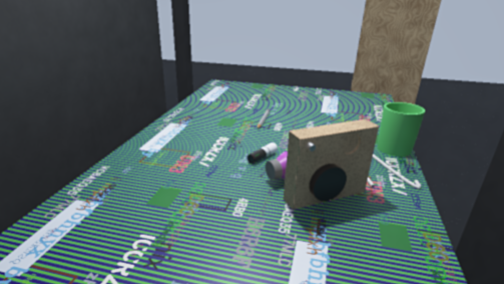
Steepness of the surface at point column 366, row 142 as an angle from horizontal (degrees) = 90
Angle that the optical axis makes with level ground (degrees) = 24
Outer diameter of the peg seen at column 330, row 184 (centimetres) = 5
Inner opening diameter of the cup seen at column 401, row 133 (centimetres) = 6
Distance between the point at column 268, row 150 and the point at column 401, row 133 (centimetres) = 24
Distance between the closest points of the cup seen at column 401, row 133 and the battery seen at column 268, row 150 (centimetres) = 19
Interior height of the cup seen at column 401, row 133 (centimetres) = 8
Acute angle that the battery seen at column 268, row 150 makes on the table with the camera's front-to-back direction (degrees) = 40
